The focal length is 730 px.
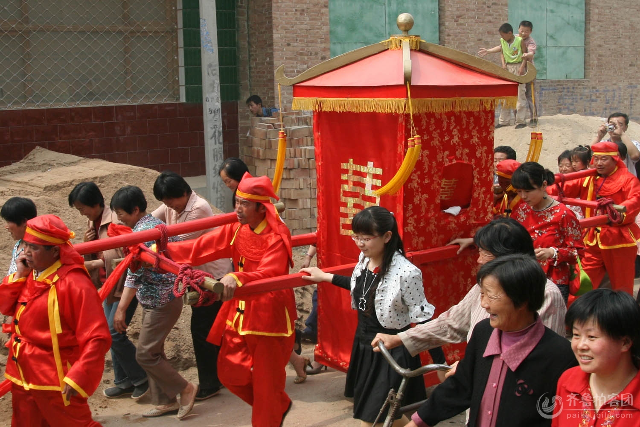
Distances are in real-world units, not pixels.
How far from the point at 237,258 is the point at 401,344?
1334mm

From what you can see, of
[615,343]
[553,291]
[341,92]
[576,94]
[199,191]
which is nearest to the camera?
[615,343]

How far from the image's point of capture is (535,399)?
2477mm

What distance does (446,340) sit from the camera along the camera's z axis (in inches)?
132

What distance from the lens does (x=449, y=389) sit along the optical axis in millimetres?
2682

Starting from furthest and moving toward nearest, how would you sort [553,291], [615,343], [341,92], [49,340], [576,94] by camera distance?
[576,94]
[341,92]
[49,340]
[553,291]
[615,343]

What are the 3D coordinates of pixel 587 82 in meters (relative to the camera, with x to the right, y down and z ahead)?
(6.45, -3.16, 17.67)

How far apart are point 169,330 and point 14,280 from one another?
138cm

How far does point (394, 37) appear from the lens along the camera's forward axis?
4.87m

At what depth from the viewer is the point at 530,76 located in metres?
5.07

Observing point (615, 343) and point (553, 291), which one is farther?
point (553, 291)

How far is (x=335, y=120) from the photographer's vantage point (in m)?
5.16

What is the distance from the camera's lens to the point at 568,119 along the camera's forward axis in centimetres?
1487

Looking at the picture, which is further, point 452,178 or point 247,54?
point 247,54

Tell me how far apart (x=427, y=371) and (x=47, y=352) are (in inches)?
74.7

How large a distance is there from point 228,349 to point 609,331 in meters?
2.64

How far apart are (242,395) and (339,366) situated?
1014mm

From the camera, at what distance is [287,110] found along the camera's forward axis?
11.6 m

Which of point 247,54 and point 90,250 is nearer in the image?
point 90,250

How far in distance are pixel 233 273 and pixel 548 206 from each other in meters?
2.30

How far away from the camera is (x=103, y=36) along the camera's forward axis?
33.3 feet

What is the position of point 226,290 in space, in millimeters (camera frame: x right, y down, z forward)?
(-475, 391, 3717)

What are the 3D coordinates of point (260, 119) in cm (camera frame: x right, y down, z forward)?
(-77, -122, 952)
